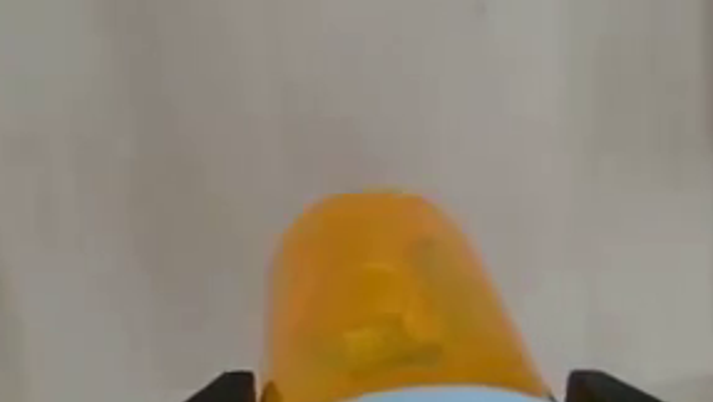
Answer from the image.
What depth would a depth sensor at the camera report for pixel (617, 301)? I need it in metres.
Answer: 0.273 m
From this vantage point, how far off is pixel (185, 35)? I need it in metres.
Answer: 0.249 m
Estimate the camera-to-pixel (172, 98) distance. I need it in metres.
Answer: 0.250 m
